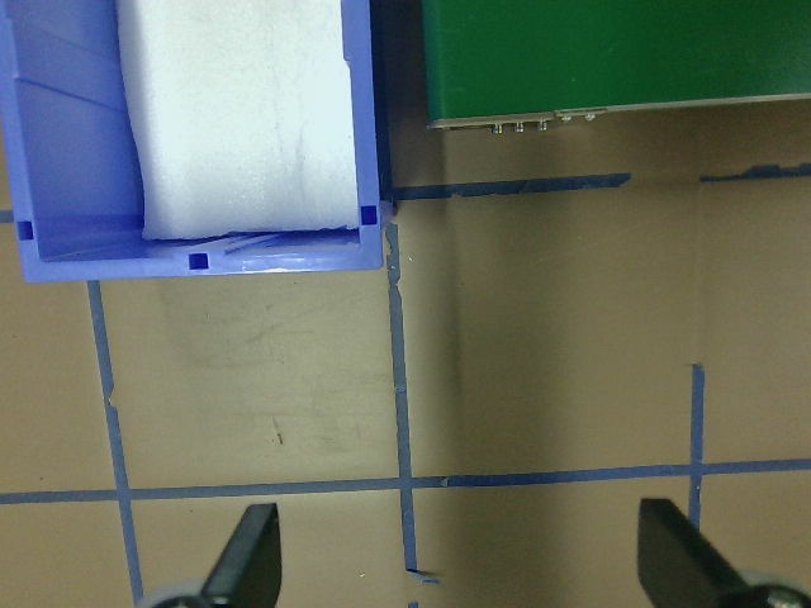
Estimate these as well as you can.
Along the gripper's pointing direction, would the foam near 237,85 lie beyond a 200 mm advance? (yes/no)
yes

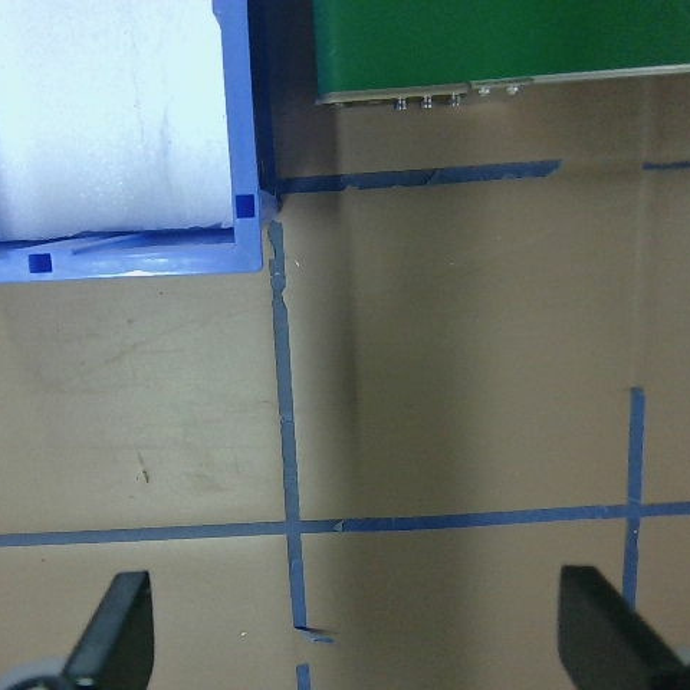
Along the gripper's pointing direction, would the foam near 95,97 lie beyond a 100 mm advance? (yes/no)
yes

